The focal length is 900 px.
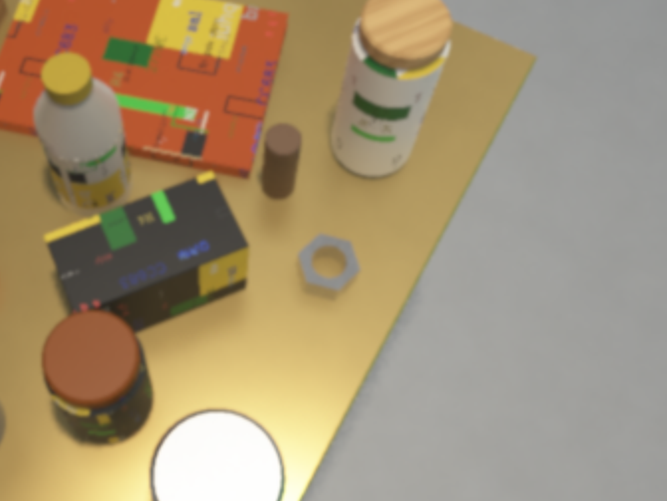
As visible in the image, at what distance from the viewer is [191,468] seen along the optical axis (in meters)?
0.473

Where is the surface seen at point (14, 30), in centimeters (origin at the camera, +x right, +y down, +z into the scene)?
(-25.5, -17.7, 69.0)

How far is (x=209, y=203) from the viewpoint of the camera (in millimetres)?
580

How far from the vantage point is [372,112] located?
60.6 cm

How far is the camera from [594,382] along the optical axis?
1489 mm

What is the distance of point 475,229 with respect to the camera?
157.9 centimetres

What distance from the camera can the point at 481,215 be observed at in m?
1.591

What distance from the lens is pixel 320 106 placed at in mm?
707

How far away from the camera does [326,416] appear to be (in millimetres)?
606
